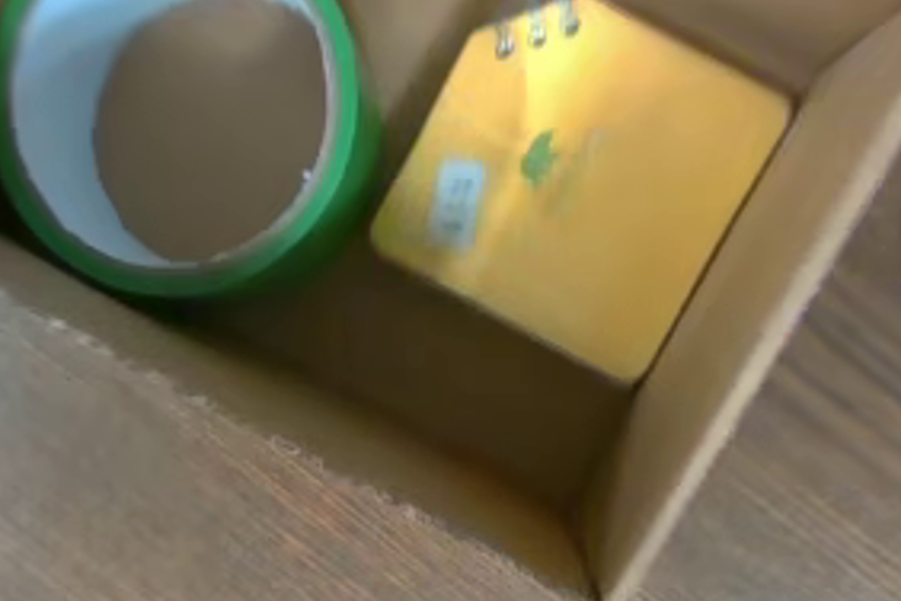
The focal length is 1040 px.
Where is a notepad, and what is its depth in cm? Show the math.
Position in the image: (599, 142)
Edges: (505, 317), (654, 31)
Apparent size = sqrt((654 - 505)**2 + (317 - 31)**2) = 322 px
Actual size ~ 7.9 cm
Depth = focal length * actual size / apparent size = 1040 * 7.9 / 322 = 25.5 cm
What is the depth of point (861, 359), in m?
0.27
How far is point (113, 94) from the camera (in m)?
0.29
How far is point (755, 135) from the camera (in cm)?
25.5
